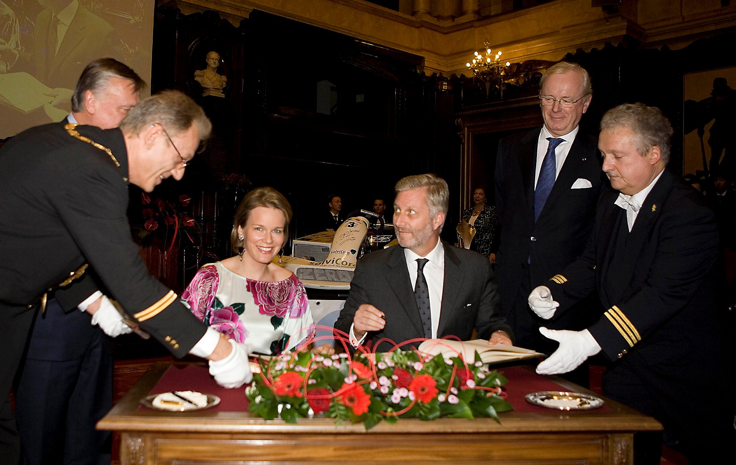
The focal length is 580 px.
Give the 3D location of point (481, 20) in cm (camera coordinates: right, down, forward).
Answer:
(201, -377, 1041)

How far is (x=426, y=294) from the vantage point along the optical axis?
2379mm

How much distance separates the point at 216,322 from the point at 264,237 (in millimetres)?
408

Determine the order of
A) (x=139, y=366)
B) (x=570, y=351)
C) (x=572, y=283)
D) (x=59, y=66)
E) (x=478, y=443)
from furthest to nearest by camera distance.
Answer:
(x=59, y=66), (x=139, y=366), (x=572, y=283), (x=570, y=351), (x=478, y=443)

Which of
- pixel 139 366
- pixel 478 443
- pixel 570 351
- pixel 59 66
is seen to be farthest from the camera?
pixel 59 66

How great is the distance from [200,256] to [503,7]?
24.0 feet

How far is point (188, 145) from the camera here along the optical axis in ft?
5.71

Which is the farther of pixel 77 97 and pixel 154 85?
pixel 154 85

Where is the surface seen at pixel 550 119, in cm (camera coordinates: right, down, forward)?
(84, -52, 269)

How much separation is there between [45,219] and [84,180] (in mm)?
192

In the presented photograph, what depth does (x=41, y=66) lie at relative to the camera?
665 cm

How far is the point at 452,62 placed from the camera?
10656 mm

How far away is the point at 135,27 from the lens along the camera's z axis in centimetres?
712

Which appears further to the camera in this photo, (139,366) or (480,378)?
(139,366)

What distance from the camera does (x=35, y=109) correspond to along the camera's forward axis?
6.55 m

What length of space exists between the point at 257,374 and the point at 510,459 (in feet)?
2.23

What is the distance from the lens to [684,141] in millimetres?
8305

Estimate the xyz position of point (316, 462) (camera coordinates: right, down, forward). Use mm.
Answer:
(-123, 548, 1396)

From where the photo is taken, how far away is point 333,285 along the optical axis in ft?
11.2

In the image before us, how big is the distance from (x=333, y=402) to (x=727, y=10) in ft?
29.1

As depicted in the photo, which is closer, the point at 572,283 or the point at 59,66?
the point at 572,283

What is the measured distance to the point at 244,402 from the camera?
154 cm

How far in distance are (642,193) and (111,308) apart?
2.00 metres
